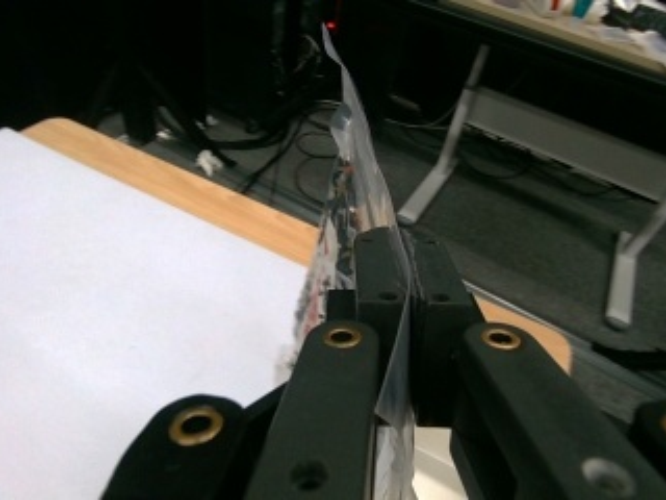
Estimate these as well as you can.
Q: Is the spot at pixel (525, 236) more distant from the camera than 79 cm? Yes or no?
A: yes
Q: How far away does the spot at pixel (515, 376) sit from the point where this was shot, in cm?
A: 6.2 cm
Q: Say how much deeper the spot at pixel (577, 323) sits than the spot at pixel (452, 363). (in cm)
A: 124.8 cm
Q: Estimate, in the real 3D scene, the distance from the spot at pixel (515, 376) to the spot at pixel (429, 159). (in cm)
A: 185.3 cm
Q: Q: distance between the spot at pixel (452, 363) and the spot at pixel (157, 165), in cm?
A: 64.3 cm
Q: If you measured from the camera, would the spot at pixel (157, 165) or the spot at pixel (429, 159) be closer?
A: the spot at pixel (157, 165)
